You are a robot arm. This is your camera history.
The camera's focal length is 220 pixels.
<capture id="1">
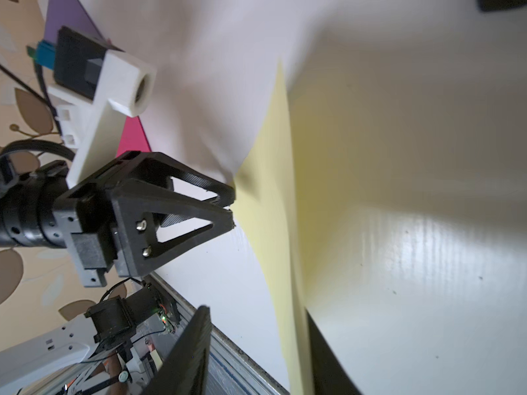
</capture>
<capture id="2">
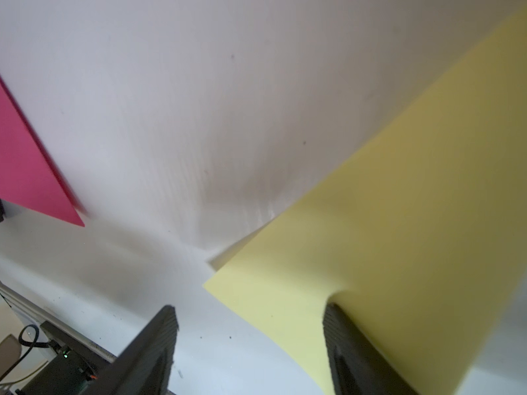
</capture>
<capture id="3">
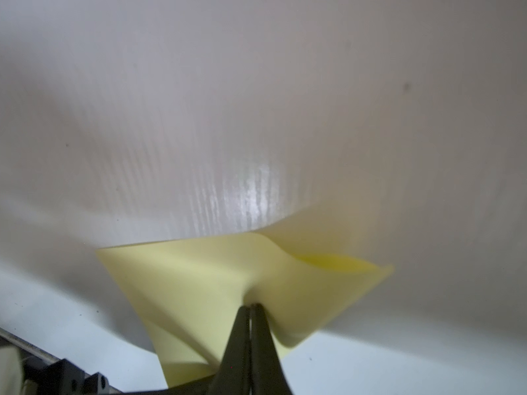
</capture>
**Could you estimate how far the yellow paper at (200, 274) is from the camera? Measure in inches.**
3.7 inches

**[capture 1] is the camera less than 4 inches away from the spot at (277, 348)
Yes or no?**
No

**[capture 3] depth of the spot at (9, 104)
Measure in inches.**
3.0 inches

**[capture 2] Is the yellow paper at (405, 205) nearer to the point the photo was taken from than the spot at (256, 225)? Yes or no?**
Yes

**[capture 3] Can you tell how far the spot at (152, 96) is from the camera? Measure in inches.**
2.4 inches

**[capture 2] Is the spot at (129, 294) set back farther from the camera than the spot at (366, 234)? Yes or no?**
Yes

